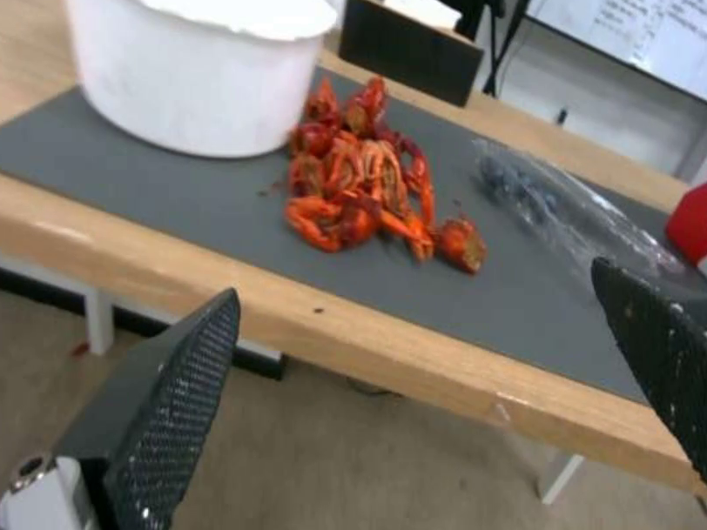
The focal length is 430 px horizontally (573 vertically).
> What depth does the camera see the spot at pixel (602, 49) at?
233.2 centimeters
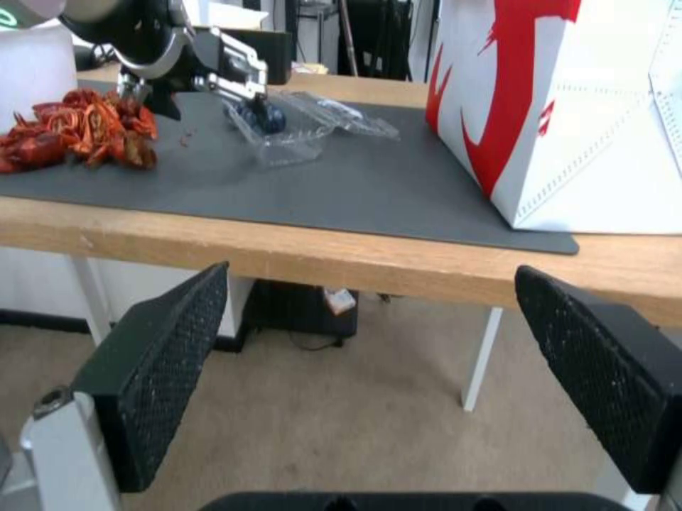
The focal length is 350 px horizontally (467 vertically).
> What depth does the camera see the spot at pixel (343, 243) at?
27.9 centimeters
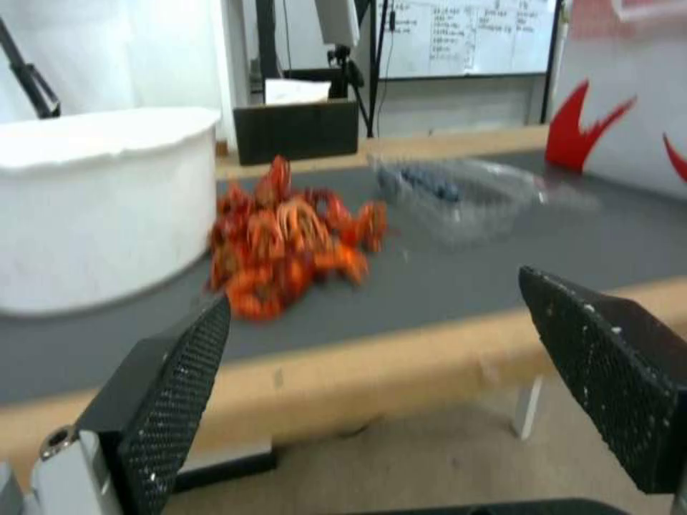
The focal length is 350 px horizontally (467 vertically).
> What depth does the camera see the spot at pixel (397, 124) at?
284.7 centimeters
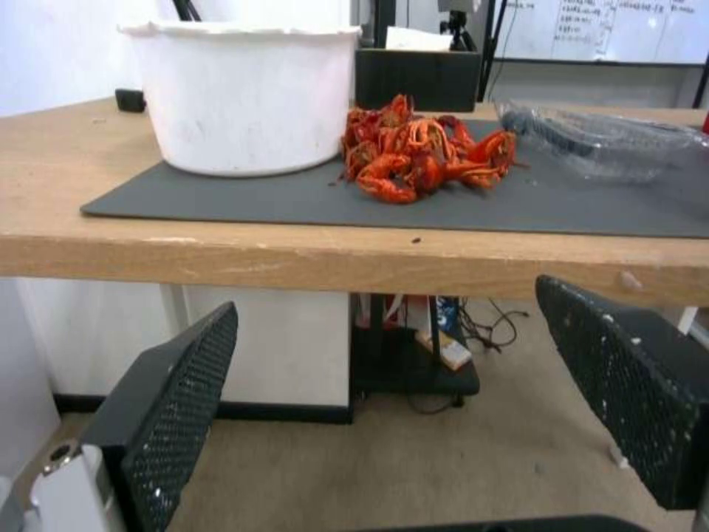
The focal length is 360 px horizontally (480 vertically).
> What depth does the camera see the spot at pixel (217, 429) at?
111.4 centimeters
